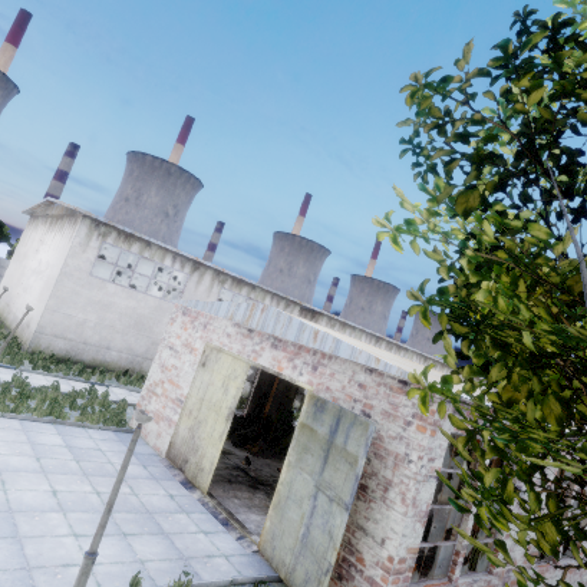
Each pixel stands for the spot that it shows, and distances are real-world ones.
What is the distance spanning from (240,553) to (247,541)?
0.55 m

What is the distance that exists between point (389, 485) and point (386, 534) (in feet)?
2.83

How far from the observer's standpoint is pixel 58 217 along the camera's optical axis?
3008 centimetres

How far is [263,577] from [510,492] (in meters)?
8.46

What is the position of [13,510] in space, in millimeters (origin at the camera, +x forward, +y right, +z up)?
(9779, -5643, -4381)

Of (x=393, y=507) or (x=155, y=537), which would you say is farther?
(x=155, y=537)

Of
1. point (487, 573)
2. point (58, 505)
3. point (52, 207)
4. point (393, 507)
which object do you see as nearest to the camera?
point (393, 507)

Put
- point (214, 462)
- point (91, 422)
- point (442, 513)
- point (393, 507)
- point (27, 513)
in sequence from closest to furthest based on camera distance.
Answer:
point (393, 507), point (27, 513), point (214, 462), point (91, 422), point (442, 513)

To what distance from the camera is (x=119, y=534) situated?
10108 mm

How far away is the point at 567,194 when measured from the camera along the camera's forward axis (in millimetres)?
4423

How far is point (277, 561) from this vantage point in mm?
10384

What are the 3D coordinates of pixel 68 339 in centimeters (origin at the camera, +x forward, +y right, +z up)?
(2577, -1217, -246)

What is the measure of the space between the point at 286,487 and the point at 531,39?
1047cm

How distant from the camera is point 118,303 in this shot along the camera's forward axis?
27111mm

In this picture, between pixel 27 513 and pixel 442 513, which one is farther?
pixel 442 513

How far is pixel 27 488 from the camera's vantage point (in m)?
10.8

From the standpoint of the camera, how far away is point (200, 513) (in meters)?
12.4

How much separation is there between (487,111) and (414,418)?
247 inches

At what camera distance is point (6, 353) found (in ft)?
74.2

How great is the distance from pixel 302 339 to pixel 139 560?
230 inches

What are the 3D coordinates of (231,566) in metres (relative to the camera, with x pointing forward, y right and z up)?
(10.24, -1.31, -5.90)

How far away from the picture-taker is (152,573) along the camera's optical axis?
29.8 feet

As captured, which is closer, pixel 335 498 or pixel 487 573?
pixel 335 498
